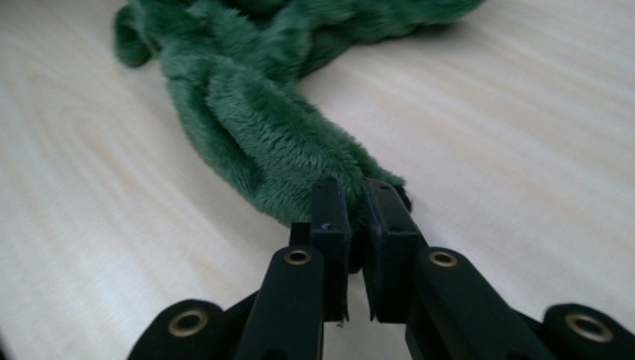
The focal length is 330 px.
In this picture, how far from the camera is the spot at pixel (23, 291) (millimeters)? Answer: 131
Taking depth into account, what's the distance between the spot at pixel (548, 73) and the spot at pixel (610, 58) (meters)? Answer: 0.035
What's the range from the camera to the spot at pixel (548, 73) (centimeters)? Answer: 17.0
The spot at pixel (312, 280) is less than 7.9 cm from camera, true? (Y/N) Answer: Y
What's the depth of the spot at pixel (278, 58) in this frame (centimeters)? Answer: 15.0
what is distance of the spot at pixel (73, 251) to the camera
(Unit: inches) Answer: 5.4
